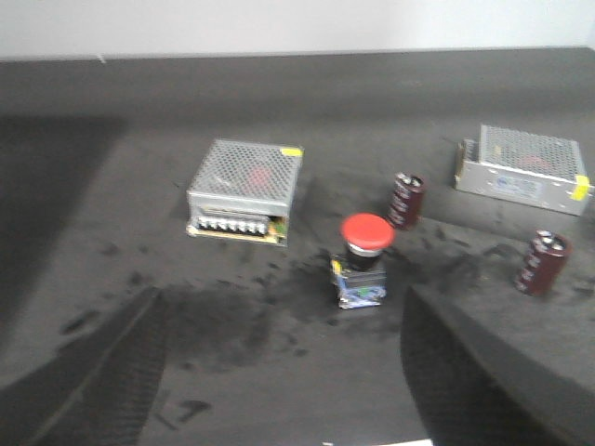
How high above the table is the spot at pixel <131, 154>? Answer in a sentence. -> Relative to the table, the height of the spot at pixel <131, 154> is 0.0in.
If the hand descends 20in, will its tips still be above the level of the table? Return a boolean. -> False.
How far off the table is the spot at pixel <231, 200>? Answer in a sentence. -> Measured up from the table, the spot at pixel <231, 200> is at 1.5in.
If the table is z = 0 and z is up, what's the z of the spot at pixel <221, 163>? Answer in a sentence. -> Relative to the table, the height of the spot at pixel <221, 163> is 1.6in.
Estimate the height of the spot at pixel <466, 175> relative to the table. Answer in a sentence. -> Measured up from the table, the spot at pixel <466, 175> is at 0.9in.
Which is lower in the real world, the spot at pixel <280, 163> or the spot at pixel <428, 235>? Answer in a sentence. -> Of the spot at pixel <280, 163> and the spot at pixel <428, 235>, the spot at pixel <428, 235> is lower.
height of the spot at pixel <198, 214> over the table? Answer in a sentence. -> Relative to the table, the height of the spot at pixel <198, 214> is 0.8in.
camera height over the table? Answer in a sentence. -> The camera is 11.9in above the table.
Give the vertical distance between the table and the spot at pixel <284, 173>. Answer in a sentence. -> Relative to the table, the height of the spot at pixel <284, 173> is 1.5in.
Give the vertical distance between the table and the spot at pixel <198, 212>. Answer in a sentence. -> Measured up from the table, the spot at pixel <198, 212> is at 0.9in.
